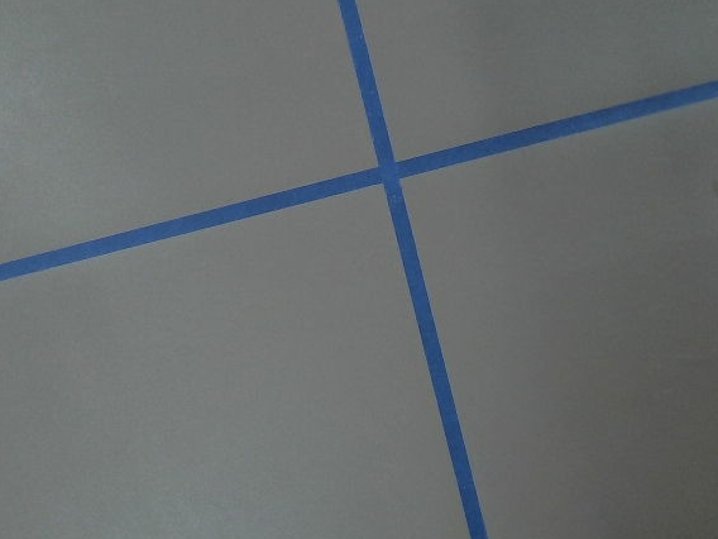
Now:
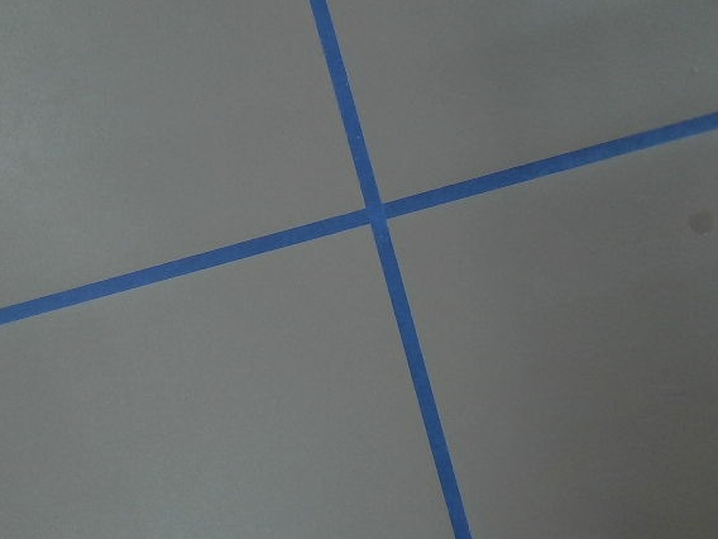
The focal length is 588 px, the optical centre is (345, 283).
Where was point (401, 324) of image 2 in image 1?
[412, 288]
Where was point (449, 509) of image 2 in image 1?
[458, 480]
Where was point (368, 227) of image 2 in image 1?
[380, 186]
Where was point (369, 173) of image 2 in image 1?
[383, 130]
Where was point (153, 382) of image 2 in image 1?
[154, 344]
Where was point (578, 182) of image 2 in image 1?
[600, 144]
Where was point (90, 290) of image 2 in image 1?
[89, 247]
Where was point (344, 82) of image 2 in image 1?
[358, 34]
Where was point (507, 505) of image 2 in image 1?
[518, 477]
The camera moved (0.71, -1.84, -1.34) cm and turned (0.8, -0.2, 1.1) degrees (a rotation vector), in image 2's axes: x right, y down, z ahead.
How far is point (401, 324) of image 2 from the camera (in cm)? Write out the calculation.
Match in image 1: (412, 288)
Lens distortion: small
Corrected for the turn = (412, 288) rotated by (-0.8, 0.2, -1.1) degrees = (414, 295)
Parallax in y = 295 - 324 = -29 px
Pixels from centre = 295 - 283 = 12 px
Depth = (focal length × move down - pixels from centre × move ahead) / parallax = (588 × (-1.84) - 12 × (-1.34)) / (-29) = (-1081.92 - (-16.08)) / (-29) = -1065.84 / (-29) = 36.8 cm
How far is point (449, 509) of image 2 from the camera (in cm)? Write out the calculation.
Match in image 1: (458, 480)
Lens distortion: small
Corrected for the turn = (458, 480) rotated by (-0.8, 0.2, -1.1) degrees = (465, 487)
Parallax in y = 487 - 509 = -22 px
Pixels from centre = 487 - 283 = 204 px
Depth = (focal length × move down - pixels from centre × move ahead) / parallax = (588 × (-1.84) - 204 × (-1.34)) / (-22) = (-1081.92 - (-273.36)) / (-22) = -808.56 / (-22) = 36.8 cm
